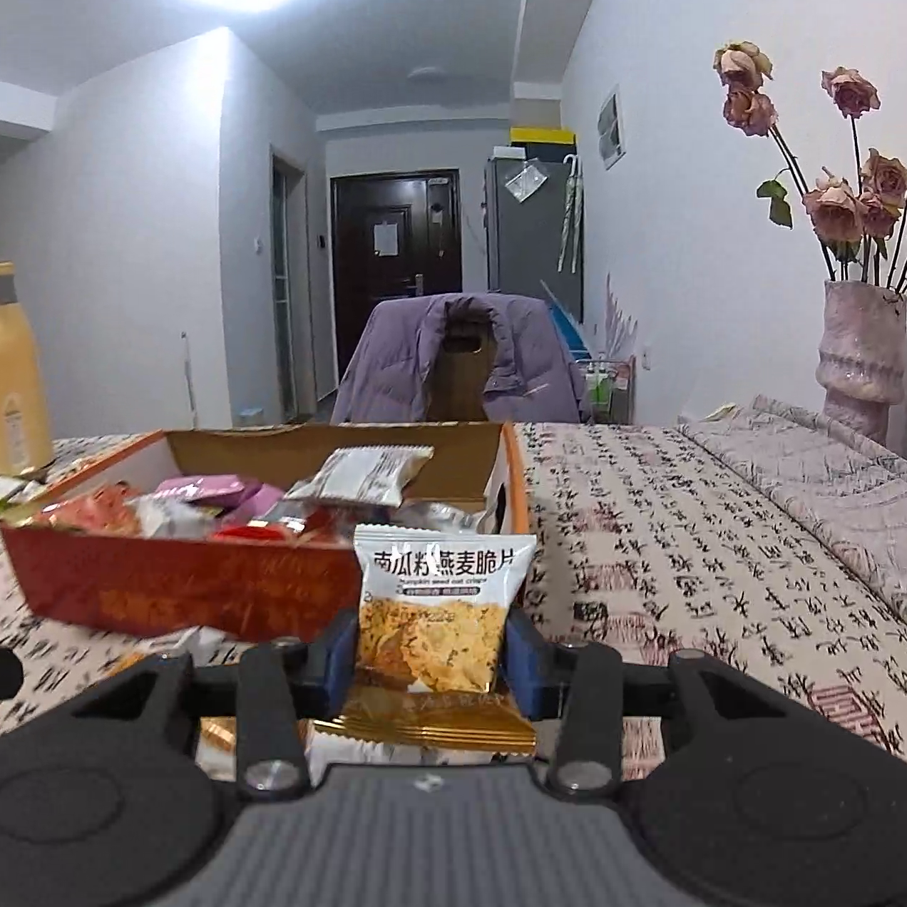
Prompt: Does the oat crisp packet have a width larger than 2 centimeters? Return a boolean.
Response: True

